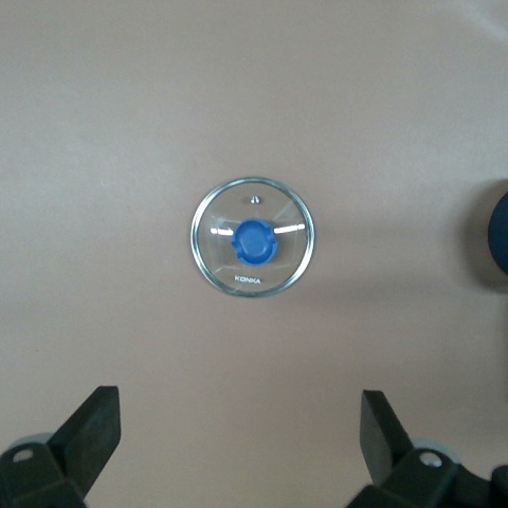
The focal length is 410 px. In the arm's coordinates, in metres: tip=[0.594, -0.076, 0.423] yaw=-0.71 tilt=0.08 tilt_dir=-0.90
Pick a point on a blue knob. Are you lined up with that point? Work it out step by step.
Blue knob: pixel (255, 243)
Going straight down, the gripper lands at: (237, 271)
Gap right in the image ≈ 0.023 m
Gap up in the image ≈ 0.044 m
Image right, in the arm's axes = (cos(yaw), sin(yaw)) = (cos(-0.71), sin(-0.71)) = (0.758, -0.652)
Image up, in the arm's axes = (-sin(yaw), cos(yaw)) = (0.652, 0.758)
Move = gap right × image right + gap up × image up = 0.023 × (0.758, -0.652) + 0.044 × (0.652, 0.758) = (0.046, 0.018) m
Goal = tip + move = (0.594, -0.076) + (0.046, 0.018) = (0.640, -0.058) m
Length of the move = √(0.046² + 0.018²) = 0.049 m
Lined up (within 0.02 m)? 0.049 ≥ 0.02, so no
